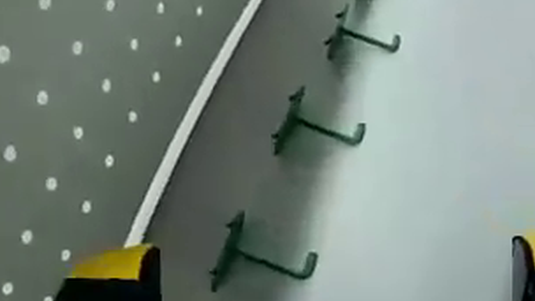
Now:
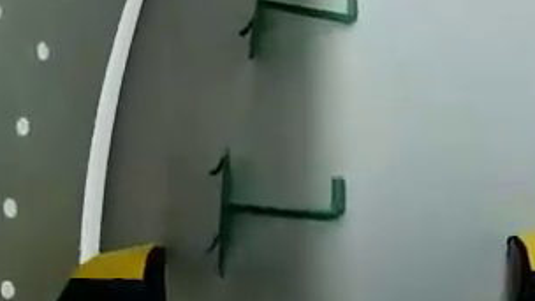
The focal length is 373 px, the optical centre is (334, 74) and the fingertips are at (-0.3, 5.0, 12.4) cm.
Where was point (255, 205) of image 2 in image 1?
[252, 255]
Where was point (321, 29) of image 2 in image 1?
[330, 147]
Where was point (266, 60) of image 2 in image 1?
[286, 159]
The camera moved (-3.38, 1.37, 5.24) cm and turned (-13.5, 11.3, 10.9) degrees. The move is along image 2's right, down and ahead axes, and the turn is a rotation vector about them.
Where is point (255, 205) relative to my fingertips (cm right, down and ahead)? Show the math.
Match in image 1: (252, 255)
Lens distortion: significant, but it mostly cancels in the depth
Corrected for the turn = (252, 255) rotated by (13.5, -11.3, -10.9) degrees = (209, 181)
Parallax in x = 209 - 255 = -46 px
Pixels from centre = 209 - 334 = -125 px
Depth = (focal length * move right - pixels from centre * move ahead) / parallax = (373 * (-3.38) - (-125) * 5.24) / (-46) = (-1260.74 - (-655)) / (-46) = -605.74 / (-46) = 13.2 cm
Right of the camera: about -3.0 cm
Down from the camera: about 4.9 cm
Offset = (right, down, depth) - fingertips = (-3.0, 4.9, 13.2) - (-0.3, 5.0, 12.4) = (-2.7, -0.1, 0.8) cm
If I closed now, would that point be between the fingertips? maybe
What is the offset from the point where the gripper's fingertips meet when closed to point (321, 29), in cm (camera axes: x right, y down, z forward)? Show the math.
Match in image 1: (330, 147)
Lens distortion: small
Corrected for the turn = (330, 147) rotated by (13.5, -11.3, -10.9) degrees = (262, 65)
Parallax in x = 262 - 321 = -59 px
Pixels from centre = 262 - 334 = -72 px
Depth = (focal length * move right - pixels from centre * move ahead) / parallax = (373 * (-3.38) - (-72) * 5.24) / (-59) = (-1260.74 - (-377.28)) / (-59) = -883.46 / (-59) = 15.0 cm
Right of the camera = (x - centre x) * depth / focal length = (321 - 334) * 15.0 / 373 = -0.5 cm
Down from the camera = (y - centre y) * depth / focal length = (29 - 74) * 15.0 / 373 = -1.8 cm
Offset = (right, down, depth) - fingertips = (-0.5, -1.8, 15.0) - (-0.3, 5.0, 12.4) = (-0.2, -6.8, 2.6) cm
If I closed now, would that point be between the fingertips? no
